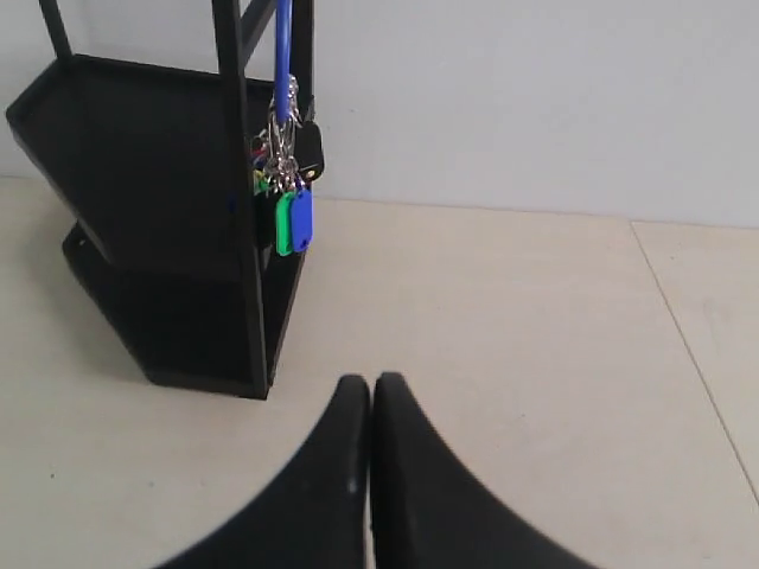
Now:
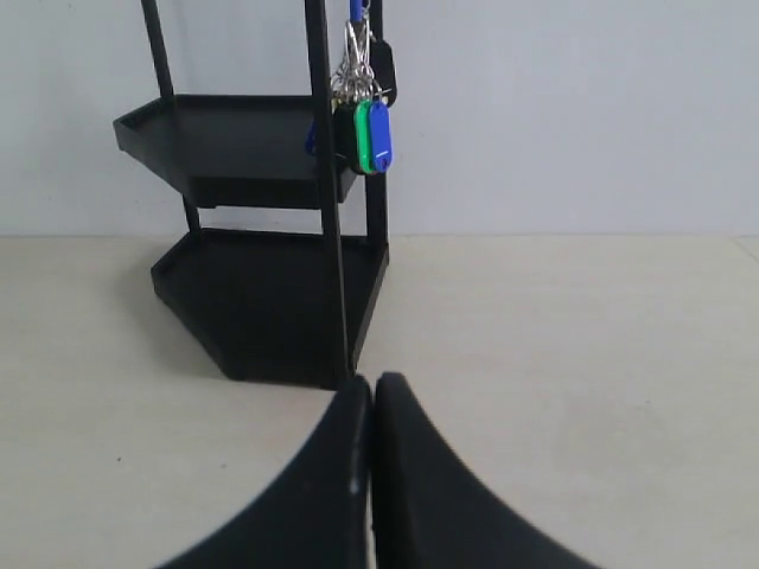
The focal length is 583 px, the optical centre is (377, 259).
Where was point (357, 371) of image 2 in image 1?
[275, 380]
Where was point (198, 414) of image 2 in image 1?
[124, 425]
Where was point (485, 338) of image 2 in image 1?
[394, 339]
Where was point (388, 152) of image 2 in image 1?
[308, 234]
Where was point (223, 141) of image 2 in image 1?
[135, 162]
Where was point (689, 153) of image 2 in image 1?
[604, 150]
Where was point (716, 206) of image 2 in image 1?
[619, 195]
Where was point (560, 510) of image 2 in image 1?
hidden
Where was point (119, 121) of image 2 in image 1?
[13, 112]
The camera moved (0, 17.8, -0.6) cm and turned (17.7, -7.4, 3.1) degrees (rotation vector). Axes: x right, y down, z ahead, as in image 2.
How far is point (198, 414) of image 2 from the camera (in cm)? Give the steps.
In image 1: (124, 425)
Lens distortion: small
Corrected for the turn = (124, 425) rotated by (-17.7, 7.4, -3.1) degrees = (194, 645)
Shift in y = 645 - 414 = 231 px
Pixels from centre = 645 - 259 = 386 px
Depth = (focal length · move down - pixels from centre · move ahead) / shift = (583 · 17.8 - 386 · (-0.6)) / 231 = (10377.4 - (-231.6)) / 231 = 10609 / 231 = 45.9 cm
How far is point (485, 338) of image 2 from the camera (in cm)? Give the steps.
In image 1: (394, 339)
Lens distortion: small
Corrected for the turn = (394, 339) rotated by (-17.7, 7.4, -3.1) degrees = (486, 537)
Shift in y = 537 - 338 = 199 px
Pixels from centre = 537 - 259 = 278 px
Depth = (focal length · move down - pixels from centre · move ahead) / shift = (583 · 17.8 - 278 · (-0.6)) / 199 = (10377.4 - (-166.8)) / 199 = 10544.2 / 199 = 53.0 cm
